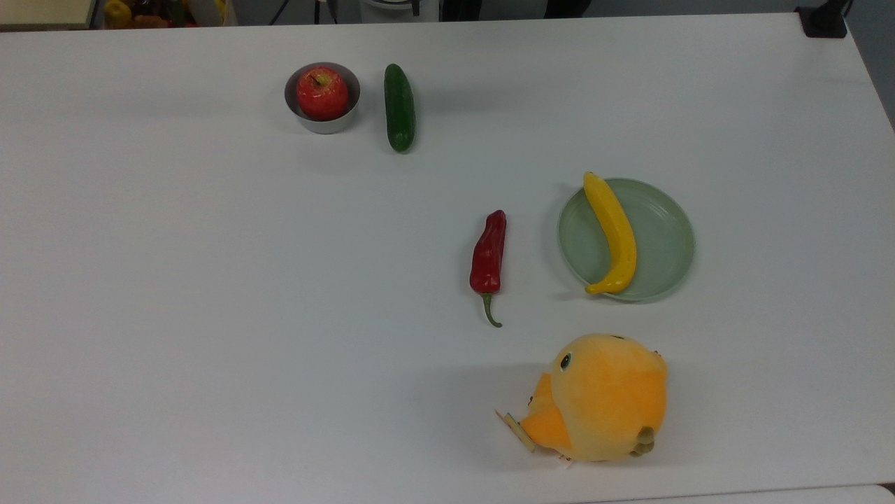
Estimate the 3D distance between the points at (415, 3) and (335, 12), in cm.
9.2
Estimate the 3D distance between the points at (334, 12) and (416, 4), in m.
0.094
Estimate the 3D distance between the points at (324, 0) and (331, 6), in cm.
1.0
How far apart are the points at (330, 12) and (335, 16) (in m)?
0.010
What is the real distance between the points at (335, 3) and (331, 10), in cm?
1.3
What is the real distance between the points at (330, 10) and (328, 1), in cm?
1.3
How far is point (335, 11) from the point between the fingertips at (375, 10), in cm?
4.4
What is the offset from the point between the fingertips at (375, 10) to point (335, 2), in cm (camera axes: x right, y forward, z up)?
-4.3, -0.8, 0.5
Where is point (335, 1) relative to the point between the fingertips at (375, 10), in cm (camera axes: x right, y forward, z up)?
-4.3, -0.8, 0.6
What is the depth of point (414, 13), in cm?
70.4
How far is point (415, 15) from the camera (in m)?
0.706
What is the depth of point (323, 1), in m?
0.689
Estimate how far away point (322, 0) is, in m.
0.688
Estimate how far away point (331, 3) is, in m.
0.687
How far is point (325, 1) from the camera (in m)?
0.689
